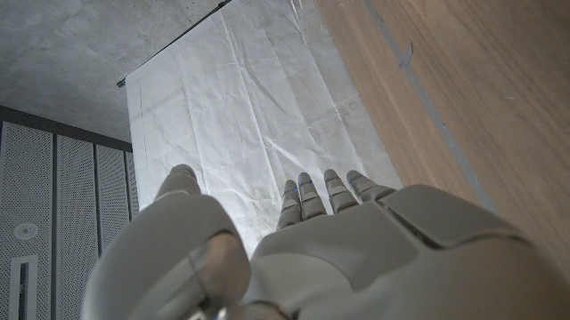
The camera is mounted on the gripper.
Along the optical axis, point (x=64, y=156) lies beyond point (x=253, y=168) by 532 mm.
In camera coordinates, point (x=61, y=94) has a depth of 1078 mm.
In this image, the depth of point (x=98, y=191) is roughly 1235 mm.
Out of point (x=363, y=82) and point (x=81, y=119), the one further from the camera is point (x=81, y=119).
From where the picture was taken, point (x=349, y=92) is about 595 mm away.
